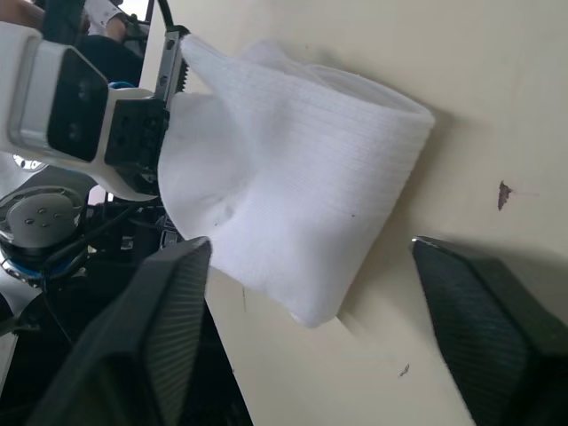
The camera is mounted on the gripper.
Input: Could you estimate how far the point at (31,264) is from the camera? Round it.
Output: 29 cm
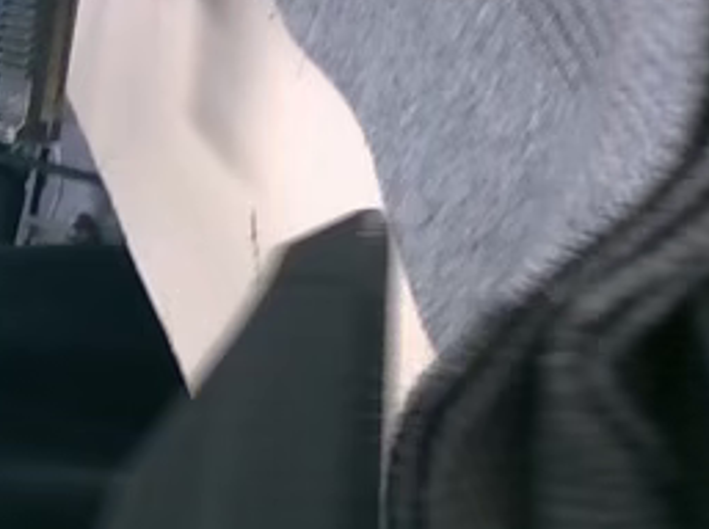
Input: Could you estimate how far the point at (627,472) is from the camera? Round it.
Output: 8 cm
